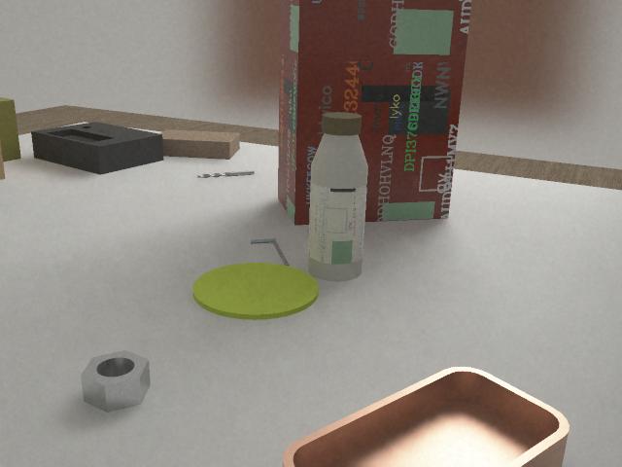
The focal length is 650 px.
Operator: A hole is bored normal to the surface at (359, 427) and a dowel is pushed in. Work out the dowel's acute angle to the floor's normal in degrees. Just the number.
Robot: 90
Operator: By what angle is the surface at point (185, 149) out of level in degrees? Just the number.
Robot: 90
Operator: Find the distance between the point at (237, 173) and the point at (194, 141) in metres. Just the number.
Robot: 0.12
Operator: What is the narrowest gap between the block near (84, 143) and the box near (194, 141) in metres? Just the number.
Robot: 0.01
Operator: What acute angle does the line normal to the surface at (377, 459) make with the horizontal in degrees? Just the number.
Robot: 90
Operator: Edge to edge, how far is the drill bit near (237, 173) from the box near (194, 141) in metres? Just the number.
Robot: 0.09
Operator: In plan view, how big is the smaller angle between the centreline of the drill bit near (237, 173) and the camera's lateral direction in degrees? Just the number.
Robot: 23
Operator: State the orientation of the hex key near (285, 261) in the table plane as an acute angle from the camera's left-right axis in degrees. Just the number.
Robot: 76
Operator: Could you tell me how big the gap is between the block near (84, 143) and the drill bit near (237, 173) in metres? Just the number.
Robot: 0.10
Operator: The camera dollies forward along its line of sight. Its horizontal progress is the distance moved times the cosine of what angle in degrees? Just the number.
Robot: 20
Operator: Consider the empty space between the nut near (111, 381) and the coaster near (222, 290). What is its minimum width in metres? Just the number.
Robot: 0.09
